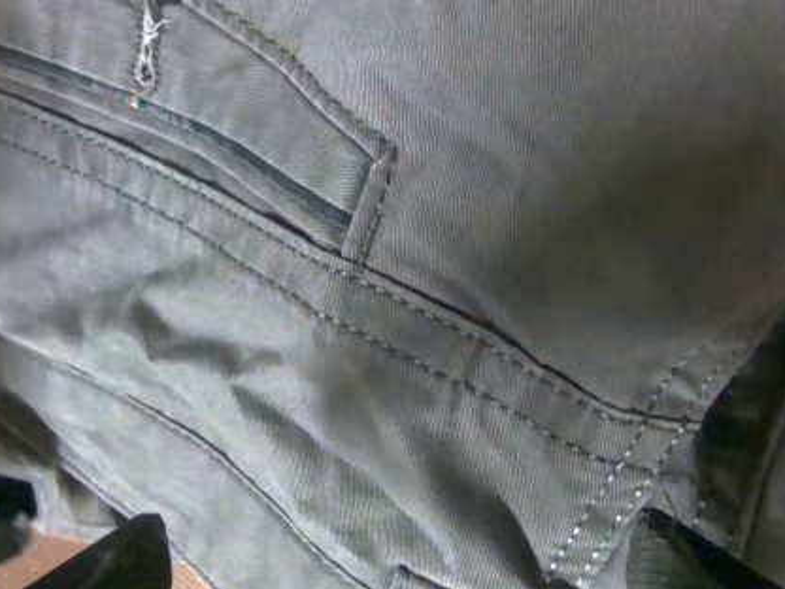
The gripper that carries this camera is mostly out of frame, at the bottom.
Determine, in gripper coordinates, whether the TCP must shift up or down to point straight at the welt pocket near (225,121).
The gripper should go up.

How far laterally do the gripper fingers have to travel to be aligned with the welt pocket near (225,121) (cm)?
For the welt pocket near (225,121): 3 centimeters left.

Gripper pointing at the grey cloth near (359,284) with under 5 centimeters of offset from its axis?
yep

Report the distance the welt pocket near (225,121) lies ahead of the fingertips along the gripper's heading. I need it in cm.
The welt pocket near (225,121): 5 centimeters.

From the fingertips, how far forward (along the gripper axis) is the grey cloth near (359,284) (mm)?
24 millimeters along the approach axis.

